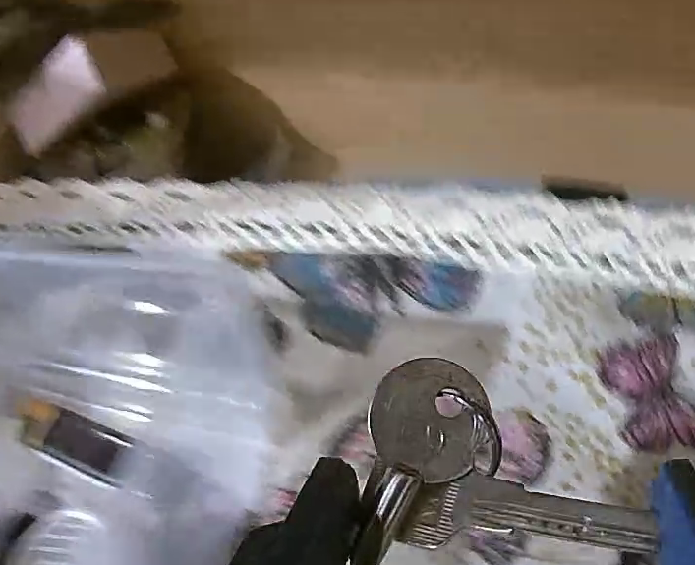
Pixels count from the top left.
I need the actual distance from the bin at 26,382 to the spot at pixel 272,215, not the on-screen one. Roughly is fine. 6 inches
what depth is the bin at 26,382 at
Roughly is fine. 10 inches
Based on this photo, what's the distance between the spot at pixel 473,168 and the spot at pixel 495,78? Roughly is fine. 2 inches
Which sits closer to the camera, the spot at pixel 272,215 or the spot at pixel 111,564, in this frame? the spot at pixel 111,564
